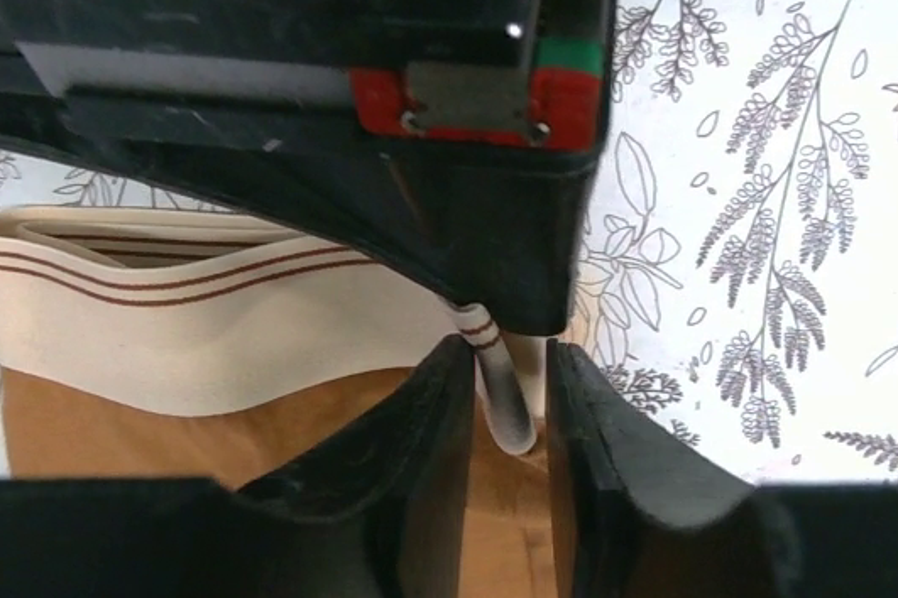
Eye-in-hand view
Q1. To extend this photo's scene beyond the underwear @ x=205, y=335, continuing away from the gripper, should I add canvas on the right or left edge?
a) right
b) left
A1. b) left

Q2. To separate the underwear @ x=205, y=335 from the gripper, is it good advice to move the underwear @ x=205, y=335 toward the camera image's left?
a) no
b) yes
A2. b) yes

